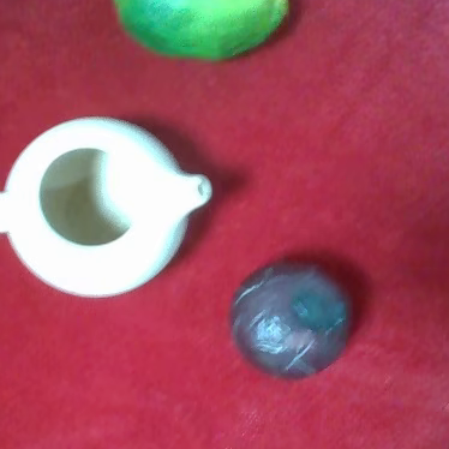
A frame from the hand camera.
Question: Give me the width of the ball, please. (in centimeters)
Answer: 5.6

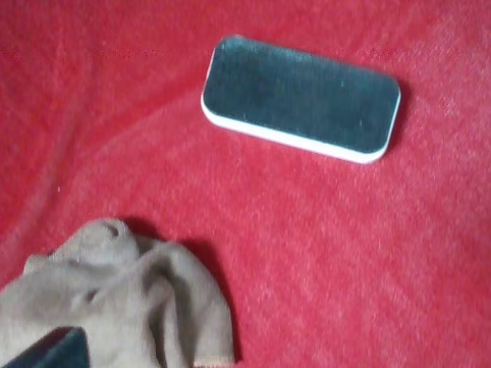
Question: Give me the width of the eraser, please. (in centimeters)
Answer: 6.1

